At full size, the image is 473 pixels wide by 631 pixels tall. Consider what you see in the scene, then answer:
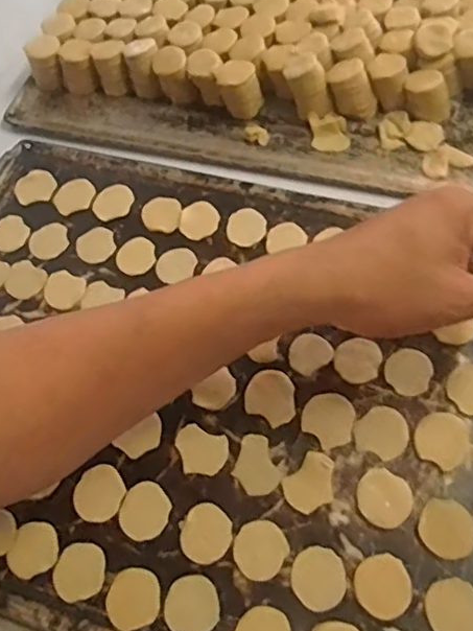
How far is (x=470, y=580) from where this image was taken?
37.3 centimetres

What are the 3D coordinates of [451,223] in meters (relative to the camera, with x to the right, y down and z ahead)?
(0.111, -0.049, 0.335)

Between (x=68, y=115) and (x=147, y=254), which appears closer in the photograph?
(x=147, y=254)

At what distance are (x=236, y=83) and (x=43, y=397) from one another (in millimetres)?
332

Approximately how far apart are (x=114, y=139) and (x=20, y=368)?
28.9 cm

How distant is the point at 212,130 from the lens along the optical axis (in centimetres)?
54.6

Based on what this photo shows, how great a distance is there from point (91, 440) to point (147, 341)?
0.065m

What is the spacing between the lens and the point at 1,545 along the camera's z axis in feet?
1.286

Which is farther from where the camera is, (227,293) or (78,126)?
(78,126)

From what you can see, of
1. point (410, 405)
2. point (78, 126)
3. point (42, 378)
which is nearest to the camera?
point (42, 378)

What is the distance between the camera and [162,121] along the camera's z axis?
553 mm

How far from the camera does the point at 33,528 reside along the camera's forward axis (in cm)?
39.6

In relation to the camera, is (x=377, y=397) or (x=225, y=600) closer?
(x=225, y=600)

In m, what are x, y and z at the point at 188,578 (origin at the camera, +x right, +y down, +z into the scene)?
(-0.029, 0.149, 0.383)

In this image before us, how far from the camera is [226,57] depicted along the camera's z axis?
0.540 metres

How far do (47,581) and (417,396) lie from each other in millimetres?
251

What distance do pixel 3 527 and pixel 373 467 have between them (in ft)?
0.747

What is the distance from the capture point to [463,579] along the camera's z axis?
14.68 inches

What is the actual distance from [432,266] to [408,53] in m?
0.280

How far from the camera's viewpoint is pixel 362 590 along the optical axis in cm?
37.5

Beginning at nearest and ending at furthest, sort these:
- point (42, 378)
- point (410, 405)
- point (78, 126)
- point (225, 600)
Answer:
point (42, 378) → point (225, 600) → point (410, 405) → point (78, 126)

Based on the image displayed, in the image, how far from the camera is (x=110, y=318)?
1.079 feet

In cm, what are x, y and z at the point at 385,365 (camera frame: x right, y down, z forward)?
(9.8, 3.1, 43.3)
